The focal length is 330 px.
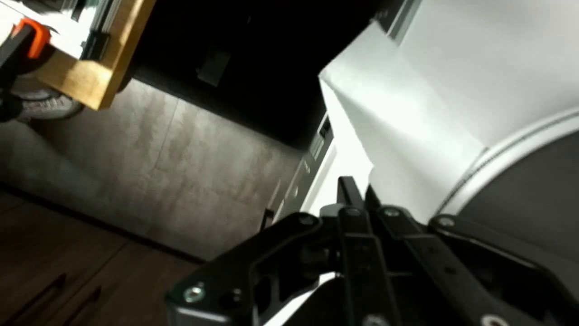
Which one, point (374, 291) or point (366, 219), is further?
point (366, 219)

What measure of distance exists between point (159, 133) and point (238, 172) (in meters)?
0.34

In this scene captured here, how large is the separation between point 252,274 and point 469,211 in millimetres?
334

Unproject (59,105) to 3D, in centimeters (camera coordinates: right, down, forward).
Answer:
(-83.2, -21.0, 118.9)

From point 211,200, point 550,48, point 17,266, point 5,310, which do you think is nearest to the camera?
point 550,48

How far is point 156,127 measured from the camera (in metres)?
1.27

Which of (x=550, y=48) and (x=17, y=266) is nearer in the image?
(x=550, y=48)

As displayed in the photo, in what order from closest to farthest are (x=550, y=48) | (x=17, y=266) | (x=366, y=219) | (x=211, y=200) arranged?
(x=366, y=219), (x=550, y=48), (x=17, y=266), (x=211, y=200)

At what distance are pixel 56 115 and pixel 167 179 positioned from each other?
1.473ft

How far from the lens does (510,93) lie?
342mm

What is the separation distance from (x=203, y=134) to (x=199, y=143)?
0.04 metres

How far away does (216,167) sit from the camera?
1315 mm

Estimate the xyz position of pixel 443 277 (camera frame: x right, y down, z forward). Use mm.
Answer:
(39, 29, 86)

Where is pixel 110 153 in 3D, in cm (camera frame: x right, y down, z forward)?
(-71.2, -4.3, 130.5)

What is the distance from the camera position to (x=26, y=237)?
3.646ft

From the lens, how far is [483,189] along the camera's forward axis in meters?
0.35

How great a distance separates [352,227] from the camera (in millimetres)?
117

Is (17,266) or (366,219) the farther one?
(17,266)

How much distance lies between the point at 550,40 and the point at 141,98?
1234 millimetres

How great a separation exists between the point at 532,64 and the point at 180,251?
4.432ft

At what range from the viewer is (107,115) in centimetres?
126.4

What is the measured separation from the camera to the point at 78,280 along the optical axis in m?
1.03

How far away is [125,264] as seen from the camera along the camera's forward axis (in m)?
1.18
